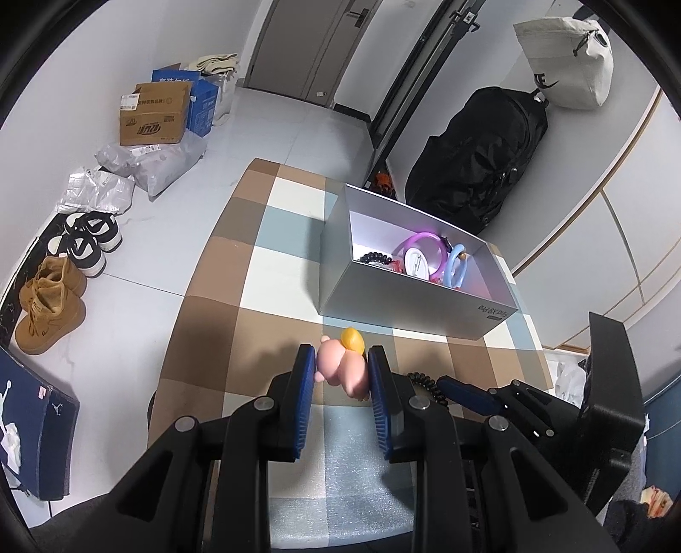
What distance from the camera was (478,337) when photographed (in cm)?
25.1

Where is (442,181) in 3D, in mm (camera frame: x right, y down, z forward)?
(240, -255, 546)

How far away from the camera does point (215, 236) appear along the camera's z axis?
0.205m

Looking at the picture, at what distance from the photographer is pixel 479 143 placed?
440mm

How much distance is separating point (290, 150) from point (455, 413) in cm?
137.9

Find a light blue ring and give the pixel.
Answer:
(456, 266)

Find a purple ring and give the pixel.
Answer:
(419, 240)

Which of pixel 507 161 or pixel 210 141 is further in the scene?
pixel 210 141

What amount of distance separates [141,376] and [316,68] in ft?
8.169

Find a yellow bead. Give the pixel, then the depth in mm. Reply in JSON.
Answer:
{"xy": [352, 338], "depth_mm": 115}

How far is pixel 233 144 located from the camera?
3.552ft

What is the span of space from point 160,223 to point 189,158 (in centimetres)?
33.6

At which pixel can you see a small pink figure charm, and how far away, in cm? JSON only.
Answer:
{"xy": [342, 368], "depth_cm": 10.9}

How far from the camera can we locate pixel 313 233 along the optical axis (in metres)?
0.257

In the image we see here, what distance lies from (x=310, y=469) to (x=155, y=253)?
0.739 meters

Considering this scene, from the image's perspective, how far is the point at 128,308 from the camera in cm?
50.4

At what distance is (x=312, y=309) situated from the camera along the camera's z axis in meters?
0.202

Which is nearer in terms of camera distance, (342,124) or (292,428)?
(292,428)

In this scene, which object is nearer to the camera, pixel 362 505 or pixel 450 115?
pixel 362 505

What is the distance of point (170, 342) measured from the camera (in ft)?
0.467

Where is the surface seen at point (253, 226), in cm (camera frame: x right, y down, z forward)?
(-7.9, -5.9, 22.9)
